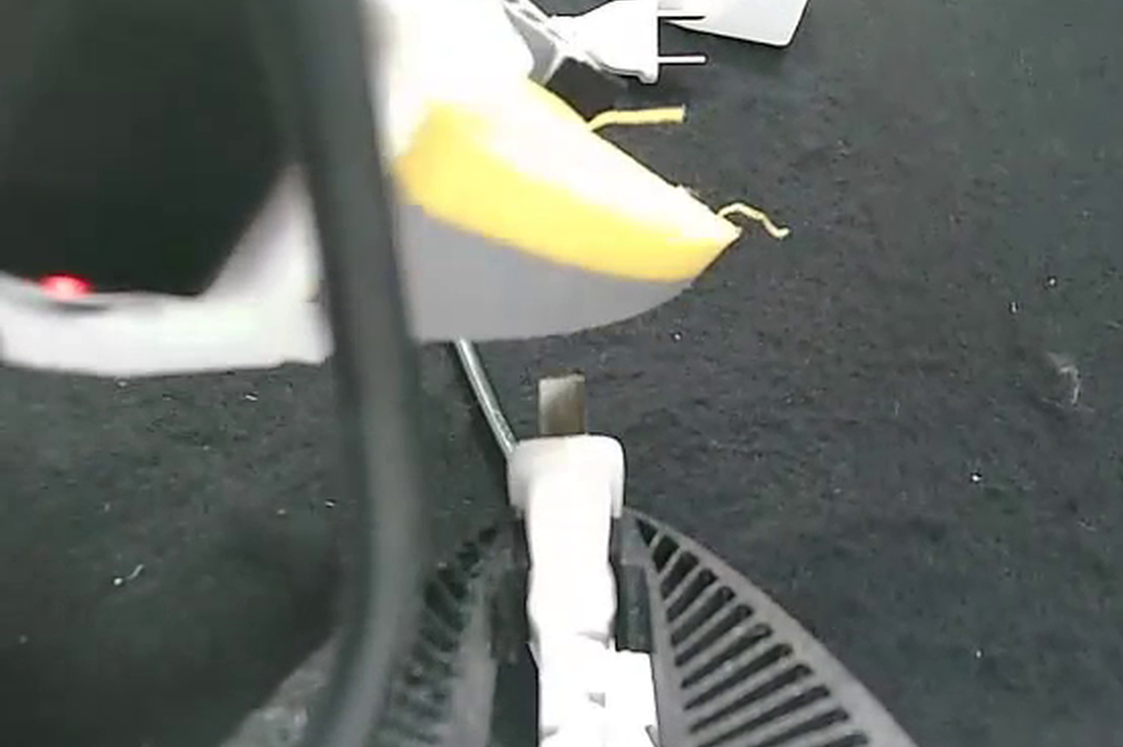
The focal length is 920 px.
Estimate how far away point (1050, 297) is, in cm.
27.3
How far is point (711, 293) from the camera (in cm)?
24.1
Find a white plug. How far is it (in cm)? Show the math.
Position in the image: (616, 35)
Edges: (617, 0), (638, 78)
Span in pixels = √((638 - 617)² + (78 - 0)²) = 81 px
Physical span ≈ 2.2 cm
Depth = focal length × physical span / span in pixels = 920 × 2.2 / 81 = 25.0 cm
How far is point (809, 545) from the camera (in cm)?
21.2
